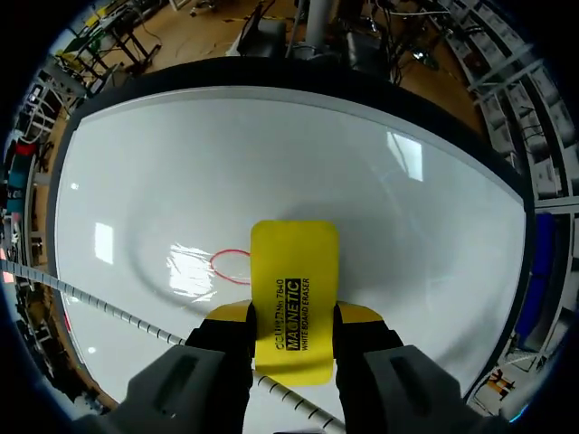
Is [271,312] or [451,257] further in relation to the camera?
[451,257]

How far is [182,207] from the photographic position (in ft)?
0.45

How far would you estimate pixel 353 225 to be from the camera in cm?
14.1

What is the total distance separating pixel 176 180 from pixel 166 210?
27 millimetres

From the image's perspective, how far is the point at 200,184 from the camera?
137 millimetres

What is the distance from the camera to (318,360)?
0.279ft

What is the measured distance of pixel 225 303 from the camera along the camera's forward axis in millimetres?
135

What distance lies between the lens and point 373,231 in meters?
0.14

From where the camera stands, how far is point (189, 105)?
5.44 inches

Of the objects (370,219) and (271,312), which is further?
(370,219)

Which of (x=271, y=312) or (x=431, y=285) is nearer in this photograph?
(x=271, y=312)

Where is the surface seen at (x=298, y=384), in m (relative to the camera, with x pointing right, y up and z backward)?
(0.002, -0.097, -0.083)

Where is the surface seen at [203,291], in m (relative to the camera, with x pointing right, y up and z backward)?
(-0.074, -0.057, -0.134)

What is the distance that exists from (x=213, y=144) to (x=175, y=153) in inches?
1.46

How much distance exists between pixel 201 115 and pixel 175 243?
11.5 cm

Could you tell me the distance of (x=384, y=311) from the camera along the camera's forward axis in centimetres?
14.0

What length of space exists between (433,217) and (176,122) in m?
0.26

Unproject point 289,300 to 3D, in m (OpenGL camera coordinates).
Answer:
(-0.002, -0.040, -0.090)

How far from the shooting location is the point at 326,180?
14.1cm

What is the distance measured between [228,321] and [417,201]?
169 millimetres
